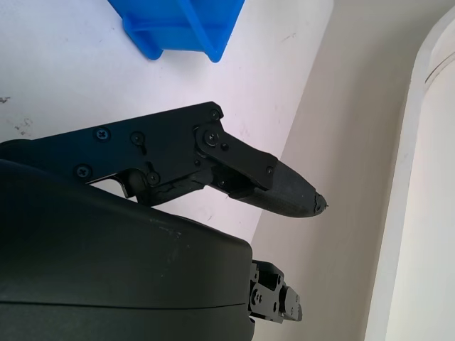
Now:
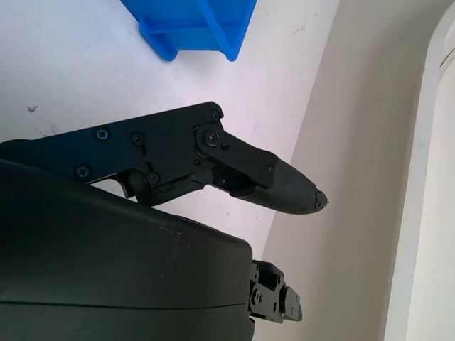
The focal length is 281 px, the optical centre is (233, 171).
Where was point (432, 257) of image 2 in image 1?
[411, 266]
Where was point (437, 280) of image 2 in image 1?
[415, 289]
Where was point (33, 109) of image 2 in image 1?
[4, 100]
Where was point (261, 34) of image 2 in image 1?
[251, 38]
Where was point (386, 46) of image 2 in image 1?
[375, 57]
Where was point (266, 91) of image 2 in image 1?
[255, 96]
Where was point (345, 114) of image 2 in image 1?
[333, 122]
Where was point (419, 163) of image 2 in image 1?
[401, 173]
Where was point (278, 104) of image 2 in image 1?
[266, 108]
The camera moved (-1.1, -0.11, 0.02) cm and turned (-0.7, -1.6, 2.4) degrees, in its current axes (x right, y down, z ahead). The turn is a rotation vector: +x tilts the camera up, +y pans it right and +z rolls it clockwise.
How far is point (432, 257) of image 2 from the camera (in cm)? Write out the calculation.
Same point in image 1: (411, 266)
Lens distortion: small
Without the rotation = (411, 266) rotated by (0.7, 1.6, -2.4) degrees = (425, 256)
Shift in x = 425 - 432 = -7 px, too small to triangulate
Depth ≈ 48.7 cm
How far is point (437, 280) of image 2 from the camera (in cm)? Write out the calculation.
Same point in image 1: (415, 289)
Lens distortion: small
Without the rotation = (415, 289) rotated by (0.7, 1.6, -2.4) degrees = (430, 279)
Shift in x = 430 - 437 = -7 px, too small to triangulate
Depth ≈ 48.1 cm
